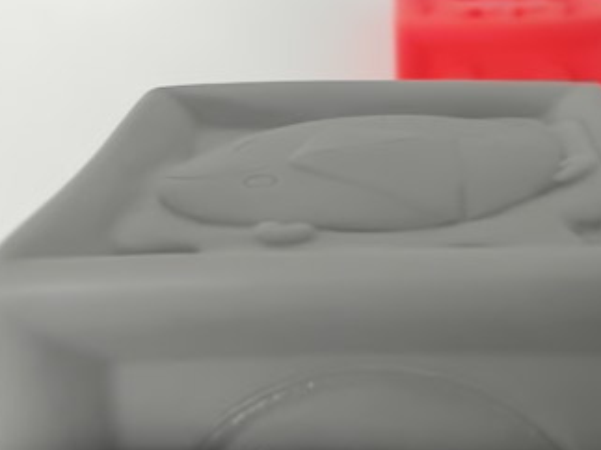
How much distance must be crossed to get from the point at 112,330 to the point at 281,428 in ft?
0.048

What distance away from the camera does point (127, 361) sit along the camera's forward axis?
0.071 metres

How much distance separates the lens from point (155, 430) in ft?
0.243

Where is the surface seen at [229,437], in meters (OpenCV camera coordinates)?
(-0.005, 0.016, 0.074)

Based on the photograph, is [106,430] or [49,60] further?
[49,60]

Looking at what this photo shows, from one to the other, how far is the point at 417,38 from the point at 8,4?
125 millimetres

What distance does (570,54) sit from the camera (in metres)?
0.210

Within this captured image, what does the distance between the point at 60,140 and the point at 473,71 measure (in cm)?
13.1

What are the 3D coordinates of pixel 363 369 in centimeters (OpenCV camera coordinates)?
(0.5, 1.1, 7.0)

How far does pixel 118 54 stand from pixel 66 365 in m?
0.213

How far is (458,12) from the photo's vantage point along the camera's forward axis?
0.226m

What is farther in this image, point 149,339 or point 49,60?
point 49,60

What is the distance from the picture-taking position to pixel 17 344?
72mm

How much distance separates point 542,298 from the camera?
68 millimetres

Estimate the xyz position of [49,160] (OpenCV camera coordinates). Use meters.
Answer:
(-0.074, -0.019, 0.287)

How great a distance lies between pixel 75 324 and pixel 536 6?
0.184 meters

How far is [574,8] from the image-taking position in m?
0.224

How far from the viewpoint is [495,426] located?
2.84 inches

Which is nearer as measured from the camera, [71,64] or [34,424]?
[34,424]

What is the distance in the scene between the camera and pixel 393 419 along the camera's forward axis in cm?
7.2
